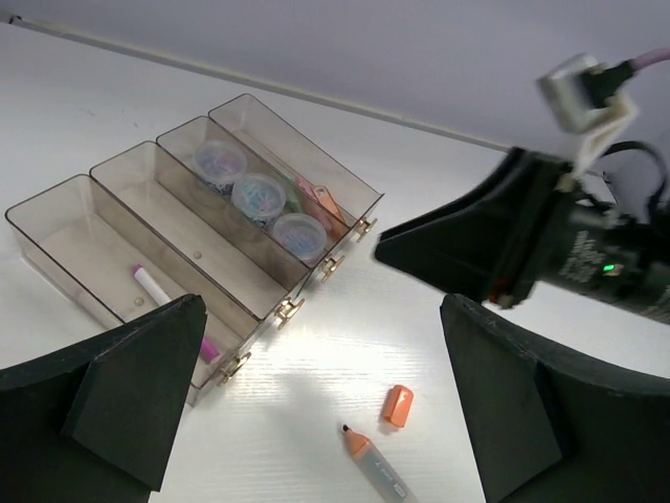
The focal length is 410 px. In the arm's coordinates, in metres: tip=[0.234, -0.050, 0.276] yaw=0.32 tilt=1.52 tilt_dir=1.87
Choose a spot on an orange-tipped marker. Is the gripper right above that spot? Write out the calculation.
Orange-tipped marker: pixel (372, 466)
Spot straight below the gripper: (225, 447)
Gap right in the picture: about 0.137 m
Gap up in the picture: about -0.009 m
Picture right, in the arm's axes = (cos(yaw), sin(yaw)) = (cos(0.32), sin(0.32)) = (0.949, 0.315)
Picture up, in the arm's axes = (-sin(yaw), cos(yaw)) = (-0.315, 0.949)
Move = gap right * picture right + gap up * picture up = 0.137 * (0.949, 0.315) + (-0.009) * (-0.315, 0.949) = (0.133, 0.035) m
Target = tip + move = (0.234, -0.050) + (0.133, 0.035) = (0.367, -0.015) m
Distance to move = sqrt(0.133^2 + 0.035^2) = 0.138 m
Lined up (within 0.02 m)? 0.138 >= 0.02, so no
